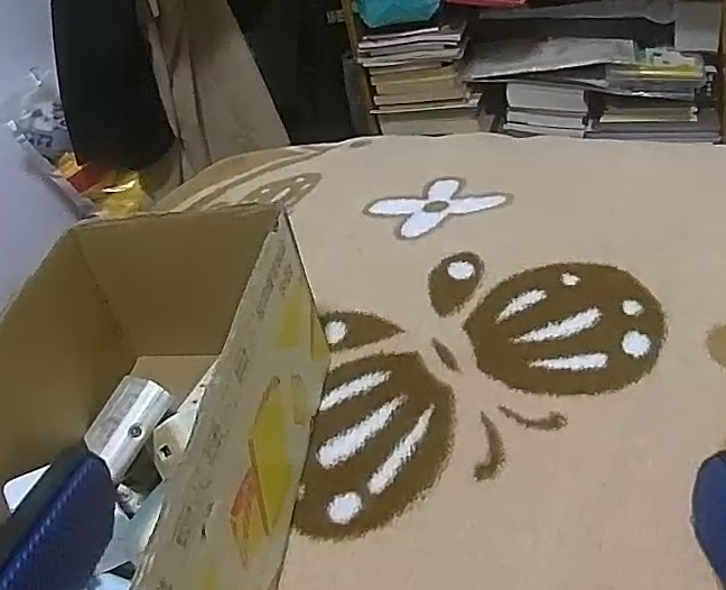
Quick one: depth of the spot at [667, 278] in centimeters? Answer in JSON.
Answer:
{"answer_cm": 41}
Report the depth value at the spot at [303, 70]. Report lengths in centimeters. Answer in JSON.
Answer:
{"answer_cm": 129}
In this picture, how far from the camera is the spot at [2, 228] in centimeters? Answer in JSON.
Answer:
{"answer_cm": 125}
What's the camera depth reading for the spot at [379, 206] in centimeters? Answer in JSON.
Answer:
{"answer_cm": 55}
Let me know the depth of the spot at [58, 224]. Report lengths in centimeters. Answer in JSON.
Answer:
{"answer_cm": 138}
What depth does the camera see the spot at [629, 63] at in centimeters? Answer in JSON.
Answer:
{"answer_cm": 110}
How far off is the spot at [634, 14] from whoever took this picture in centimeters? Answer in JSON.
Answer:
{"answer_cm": 107}
